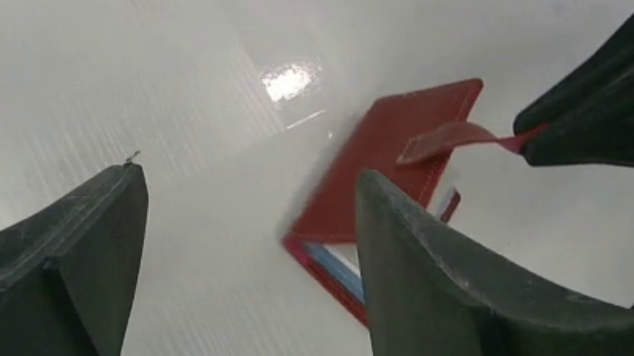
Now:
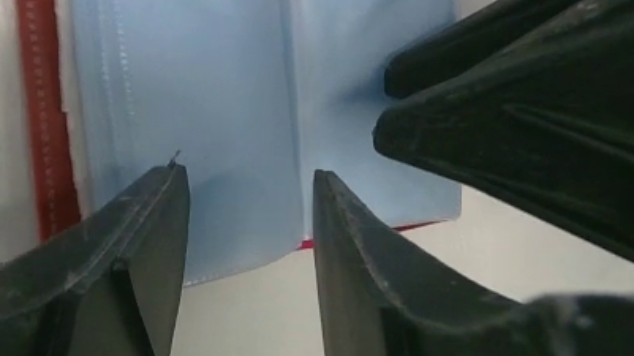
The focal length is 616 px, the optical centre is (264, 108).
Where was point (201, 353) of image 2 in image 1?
[272, 191]
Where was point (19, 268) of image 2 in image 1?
on the gripper
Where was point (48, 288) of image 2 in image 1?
on the gripper
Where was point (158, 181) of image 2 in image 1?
on the gripper
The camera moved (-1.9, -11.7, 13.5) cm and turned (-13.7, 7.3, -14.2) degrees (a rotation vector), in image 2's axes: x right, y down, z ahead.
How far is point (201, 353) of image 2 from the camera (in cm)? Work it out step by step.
Match in image 1: (272, 191)
Lens distortion: small
Without the rotation = (272, 191) rotated by (13.7, -7.3, 14.2) degrees = (191, 34)
Shift in y = 34 - 353 = -319 px
Pixels from centre = 34 - 108 = -74 px
Depth = (focal length · move down - pixels from centre · move ahead) / shift = (616 · (-11.7) - (-74) · 13.5) / (-319) = (-7207.2 - (-999)) / (-319) = -6208.2 / (-319) = 19.5 cm
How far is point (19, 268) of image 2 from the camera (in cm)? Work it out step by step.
Match in image 1: it moves with the camera, so can't triangulate
Depth ≈ 8.3 cm
